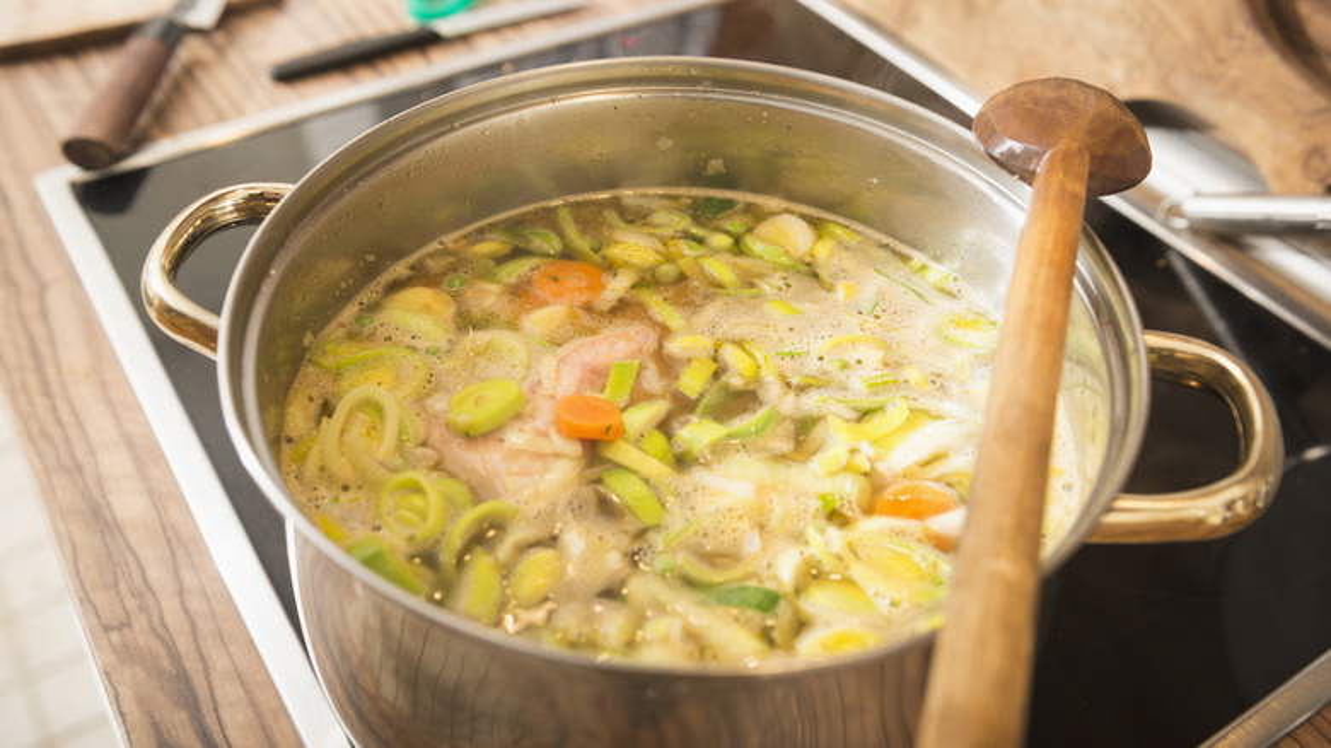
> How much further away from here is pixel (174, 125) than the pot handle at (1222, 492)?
24.8 centimeters
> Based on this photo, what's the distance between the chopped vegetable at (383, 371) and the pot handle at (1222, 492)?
25.7 centimeters
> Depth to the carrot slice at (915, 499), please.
36.6 centimeters
